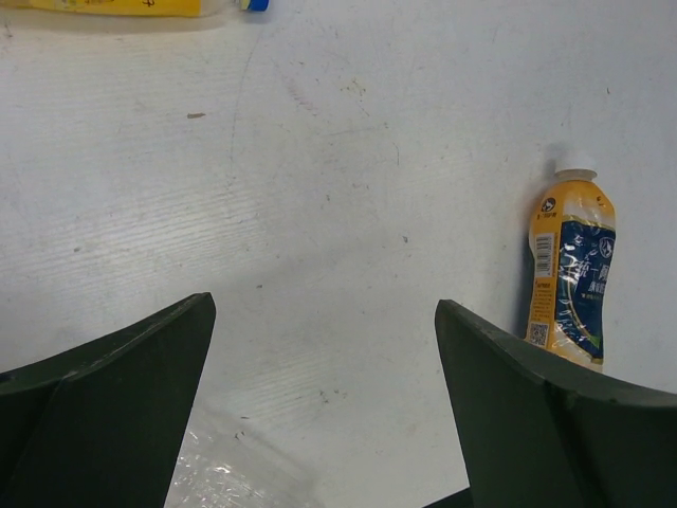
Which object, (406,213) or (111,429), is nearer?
(111,429)

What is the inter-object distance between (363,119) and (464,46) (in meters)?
0.116

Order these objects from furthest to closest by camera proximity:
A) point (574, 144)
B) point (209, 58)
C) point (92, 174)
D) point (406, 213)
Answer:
point (574, 144)
point (406, 213)
point (209, 58)
point (92, 174)

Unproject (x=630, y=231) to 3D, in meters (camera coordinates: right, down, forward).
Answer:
(0.286, -0.027, 0.400)

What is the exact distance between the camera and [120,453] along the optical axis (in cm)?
8.9

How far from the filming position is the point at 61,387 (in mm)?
71

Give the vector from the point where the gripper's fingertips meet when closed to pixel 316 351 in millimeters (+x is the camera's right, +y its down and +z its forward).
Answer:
(-10, 54, 170)

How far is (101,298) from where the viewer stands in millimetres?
281

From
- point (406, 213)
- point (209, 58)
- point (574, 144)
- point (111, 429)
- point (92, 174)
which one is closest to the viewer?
point (111, 429)

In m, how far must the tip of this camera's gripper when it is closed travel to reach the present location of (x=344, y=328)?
0.180

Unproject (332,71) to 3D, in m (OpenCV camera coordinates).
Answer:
(-0.003, -0.146, 0.324)

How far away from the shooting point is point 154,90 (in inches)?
11.42

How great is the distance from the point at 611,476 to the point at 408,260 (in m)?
0.283

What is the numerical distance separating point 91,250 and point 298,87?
0.621 feet

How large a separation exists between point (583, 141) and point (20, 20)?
455 millimetres

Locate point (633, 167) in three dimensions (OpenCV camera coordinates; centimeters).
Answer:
(28.9, -8.9, 40.1)

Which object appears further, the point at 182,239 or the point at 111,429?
the point at 182,239

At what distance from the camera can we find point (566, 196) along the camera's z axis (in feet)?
1.078

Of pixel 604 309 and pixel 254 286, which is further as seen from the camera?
pixel 604 309

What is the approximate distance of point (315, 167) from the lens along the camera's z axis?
0.320 m

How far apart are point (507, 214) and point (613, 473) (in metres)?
0.333

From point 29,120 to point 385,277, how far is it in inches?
10.69

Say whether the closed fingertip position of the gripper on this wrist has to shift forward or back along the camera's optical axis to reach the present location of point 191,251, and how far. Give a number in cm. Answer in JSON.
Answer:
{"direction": "forward", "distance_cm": 14.7}

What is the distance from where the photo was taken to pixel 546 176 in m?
0.375

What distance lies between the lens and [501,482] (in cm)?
9.0

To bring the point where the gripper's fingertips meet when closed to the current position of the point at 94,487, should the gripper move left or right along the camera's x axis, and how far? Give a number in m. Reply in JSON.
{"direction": "left", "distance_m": 0.043}

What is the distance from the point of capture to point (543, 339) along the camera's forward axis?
1.050ft
